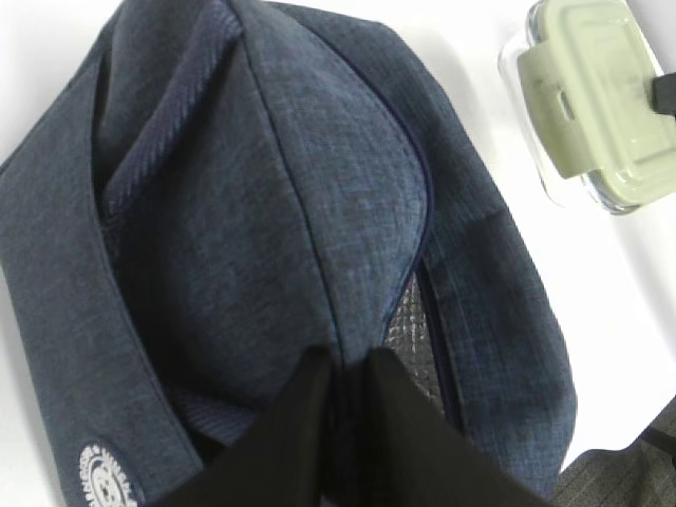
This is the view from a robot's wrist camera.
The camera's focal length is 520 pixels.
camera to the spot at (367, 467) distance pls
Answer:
103 millimetres
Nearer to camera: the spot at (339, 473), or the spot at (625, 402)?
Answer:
the spot at (339, 473)
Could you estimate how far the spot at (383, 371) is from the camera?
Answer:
103 millimetres
